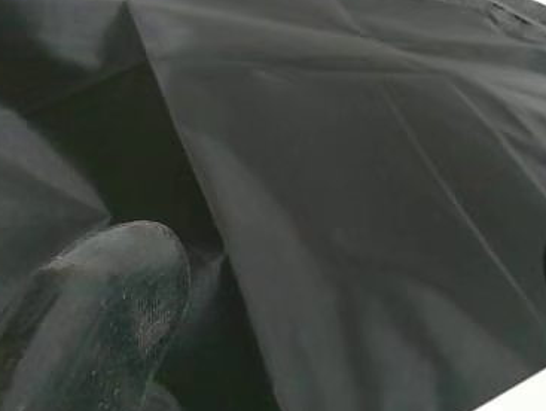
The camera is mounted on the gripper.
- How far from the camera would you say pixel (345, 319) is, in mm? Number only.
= 230
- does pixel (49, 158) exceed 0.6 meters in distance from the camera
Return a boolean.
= false
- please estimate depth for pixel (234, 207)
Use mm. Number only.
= 275
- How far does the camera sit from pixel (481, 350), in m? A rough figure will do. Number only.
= 0.23
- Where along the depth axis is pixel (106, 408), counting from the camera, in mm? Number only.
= 72
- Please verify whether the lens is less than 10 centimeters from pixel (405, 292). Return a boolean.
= false
